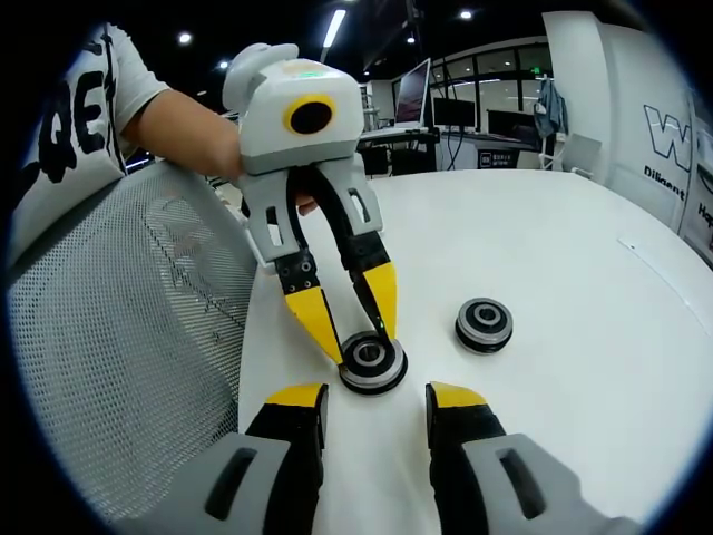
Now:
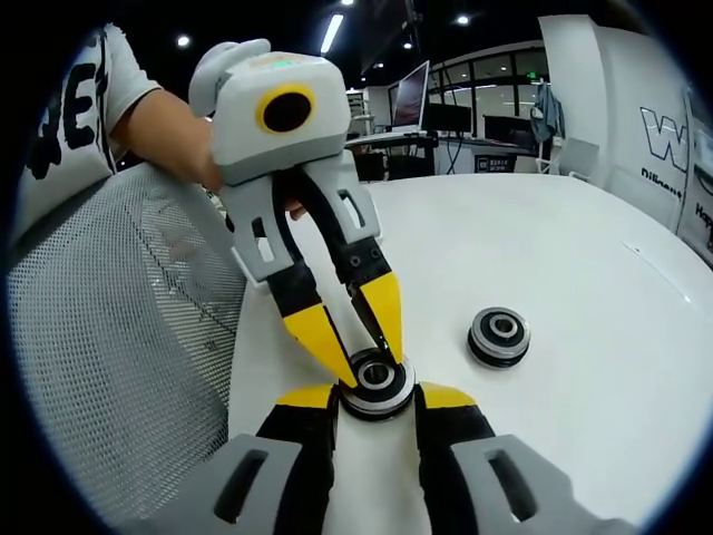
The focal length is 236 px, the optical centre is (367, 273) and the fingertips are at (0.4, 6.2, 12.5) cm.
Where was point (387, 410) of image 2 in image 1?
[377, 384]
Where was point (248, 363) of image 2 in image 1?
[258, 344]
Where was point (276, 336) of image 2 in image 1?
[281, 317]
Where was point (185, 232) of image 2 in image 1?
[193, 227]
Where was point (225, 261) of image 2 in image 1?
[231, 252]
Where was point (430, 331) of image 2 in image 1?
[421, 317]
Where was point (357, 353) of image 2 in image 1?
[354, 335]
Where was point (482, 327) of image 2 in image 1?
[468, 315]
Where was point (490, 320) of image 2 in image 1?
[475, 309]
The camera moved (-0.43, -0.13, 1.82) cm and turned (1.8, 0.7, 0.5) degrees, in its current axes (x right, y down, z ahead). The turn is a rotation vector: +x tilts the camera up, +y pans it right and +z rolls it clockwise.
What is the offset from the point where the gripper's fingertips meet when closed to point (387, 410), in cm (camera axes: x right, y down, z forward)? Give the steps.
Match in image 1: (377, 384)
Lens distortion: too large to triangulate
Depth by eye ≈ 10.4 cm
Right of the camera ≈ 1.0 cm
Down from the camera ≈ 6.9 cm
From the fingertips = (right, down, depth) − fingertips = (1.0, 6.9, 10.4) − (0.4, 6.2, 12.5) = (0.6, 0.7, -2.1) cm
Between the fingers? yes
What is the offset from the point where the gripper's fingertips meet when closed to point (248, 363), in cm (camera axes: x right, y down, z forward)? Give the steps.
Match in image 1: (258, 344)
Lens distortion: too large to triangulate
Depth by eye ≈ 14.8 cm
Right of the camera ≈ -8.7 cm
Down from the camera ≈ 6.6 cm
From the fingertips = (right, down, depth) − fingertips = (-8.7, 6.6, 14.8) − (0.4, 6.2, 12.5) = (-9.1, 0.4, 2.3) cm
Between the fingers? no
